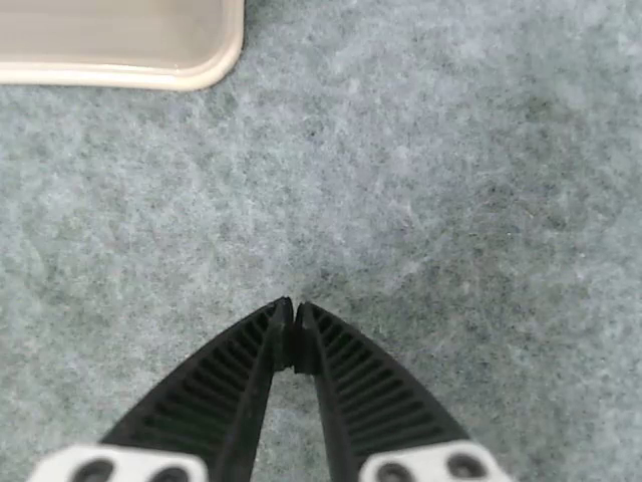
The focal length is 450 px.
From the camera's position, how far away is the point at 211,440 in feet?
0.27

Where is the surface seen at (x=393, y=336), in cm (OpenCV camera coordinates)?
(2.4, 3.1, 14.3)

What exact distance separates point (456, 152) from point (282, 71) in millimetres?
63

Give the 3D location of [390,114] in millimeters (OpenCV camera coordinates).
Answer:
(24, -40, 149)

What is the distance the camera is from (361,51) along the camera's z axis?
0.496ft

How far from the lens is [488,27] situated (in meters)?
0.15

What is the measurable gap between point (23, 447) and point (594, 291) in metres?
0.18

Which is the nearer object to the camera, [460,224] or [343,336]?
[343,336]

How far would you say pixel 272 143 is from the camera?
0.15 meters

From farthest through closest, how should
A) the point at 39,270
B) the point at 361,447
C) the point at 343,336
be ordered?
the point at 39,270 → the point at 343,336 → the point at 361,447

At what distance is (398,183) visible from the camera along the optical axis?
0.484ft

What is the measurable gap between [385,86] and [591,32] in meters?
0.07

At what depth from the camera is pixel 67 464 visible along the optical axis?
2.75 inches

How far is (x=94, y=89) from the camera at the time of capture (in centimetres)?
14.9

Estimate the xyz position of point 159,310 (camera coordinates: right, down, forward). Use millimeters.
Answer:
(-49, 23, 143)

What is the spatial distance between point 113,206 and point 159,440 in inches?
3.44

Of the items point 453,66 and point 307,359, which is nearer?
point 307,359

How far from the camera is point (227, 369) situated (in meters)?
0.10

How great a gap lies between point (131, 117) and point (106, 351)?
0.242 feet

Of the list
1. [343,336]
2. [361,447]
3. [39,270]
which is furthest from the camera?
[39,270]

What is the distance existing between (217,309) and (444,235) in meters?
0.08

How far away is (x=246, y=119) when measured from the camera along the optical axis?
14.8 cm

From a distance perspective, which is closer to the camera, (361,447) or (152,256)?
(361,447)
